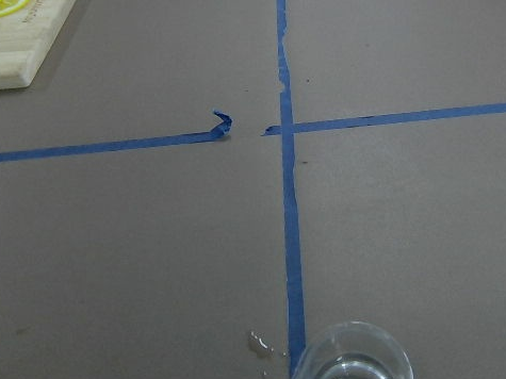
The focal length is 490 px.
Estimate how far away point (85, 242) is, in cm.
33.8
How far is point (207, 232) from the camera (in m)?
0.34
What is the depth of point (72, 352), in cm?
28.5
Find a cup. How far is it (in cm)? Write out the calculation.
Location: (354, 357)
Edges: (302, 356), (406, 356)
Size in the image = 406 - 302 = 104 px
True size: about 5.8 cm
Depth = focal length * true size / size in the image = 490 * 5.8 / 104 = 27.3 cm
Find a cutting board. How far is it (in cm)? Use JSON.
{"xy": [7, 46], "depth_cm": 47.6}
